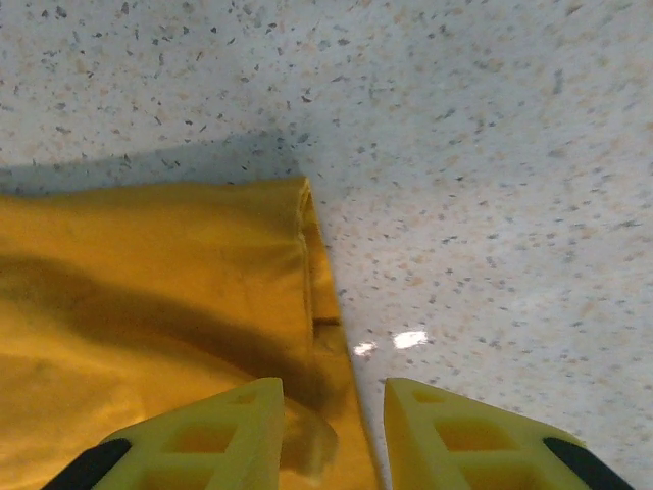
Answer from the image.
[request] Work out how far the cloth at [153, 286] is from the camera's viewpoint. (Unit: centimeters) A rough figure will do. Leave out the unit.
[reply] 14
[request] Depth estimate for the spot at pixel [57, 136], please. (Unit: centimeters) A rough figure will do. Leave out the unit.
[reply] 13
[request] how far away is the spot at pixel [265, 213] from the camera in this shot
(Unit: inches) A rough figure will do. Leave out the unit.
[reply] 5
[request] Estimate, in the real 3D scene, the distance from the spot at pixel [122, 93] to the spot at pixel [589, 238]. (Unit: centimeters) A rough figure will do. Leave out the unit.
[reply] 18
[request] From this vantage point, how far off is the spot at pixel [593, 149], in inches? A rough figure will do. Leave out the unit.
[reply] 6
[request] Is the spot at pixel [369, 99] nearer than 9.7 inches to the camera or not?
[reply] Yes.
